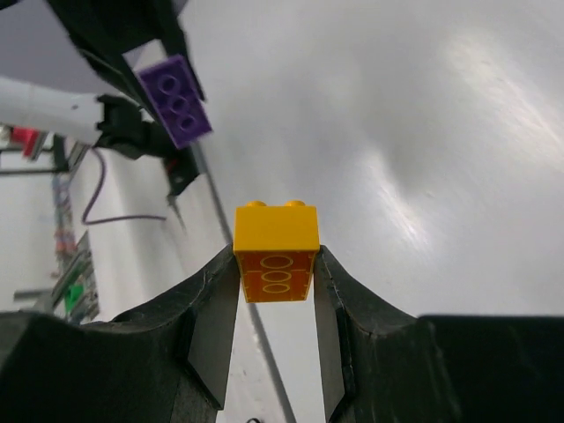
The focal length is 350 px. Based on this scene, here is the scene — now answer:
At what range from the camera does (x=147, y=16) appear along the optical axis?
0.853 ft

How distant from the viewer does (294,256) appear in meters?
0.132

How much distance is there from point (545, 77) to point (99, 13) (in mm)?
348

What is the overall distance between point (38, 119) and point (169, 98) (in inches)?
14.25

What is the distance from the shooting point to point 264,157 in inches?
19.62

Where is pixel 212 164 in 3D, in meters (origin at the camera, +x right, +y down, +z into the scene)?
(-0.128, -0.076, 0.582)

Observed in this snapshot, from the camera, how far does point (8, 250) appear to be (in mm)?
2009

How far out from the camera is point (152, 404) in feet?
0.204

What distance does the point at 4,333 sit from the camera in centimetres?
3.3

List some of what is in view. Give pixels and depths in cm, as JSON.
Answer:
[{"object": "purple lego", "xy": [174, 99], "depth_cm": 23.9}]

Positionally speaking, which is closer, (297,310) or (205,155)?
(297,310)

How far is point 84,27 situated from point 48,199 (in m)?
2.578

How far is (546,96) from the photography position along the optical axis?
0.281 meters

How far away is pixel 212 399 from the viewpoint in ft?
0.314

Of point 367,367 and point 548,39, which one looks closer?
point 367,367

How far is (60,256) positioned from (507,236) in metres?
2.412

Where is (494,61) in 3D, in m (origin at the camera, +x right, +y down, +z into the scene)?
(0.185, -0.134, 0.309)

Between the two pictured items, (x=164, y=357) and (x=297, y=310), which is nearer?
(x=164, y=357)
